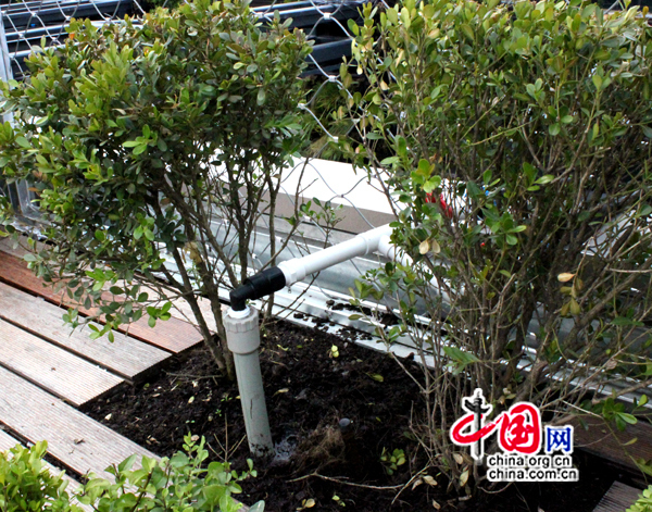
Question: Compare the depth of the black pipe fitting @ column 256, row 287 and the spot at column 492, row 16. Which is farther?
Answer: the black pipe fitting @ column 256, row 287

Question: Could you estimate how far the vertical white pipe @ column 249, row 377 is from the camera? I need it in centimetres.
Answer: 186.5 centimetres

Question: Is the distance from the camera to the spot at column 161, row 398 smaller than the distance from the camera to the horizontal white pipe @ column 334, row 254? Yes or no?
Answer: no

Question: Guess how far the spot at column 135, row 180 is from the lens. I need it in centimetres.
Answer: 178.3 centimetres

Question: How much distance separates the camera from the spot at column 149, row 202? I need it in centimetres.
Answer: 192.8 centimetres

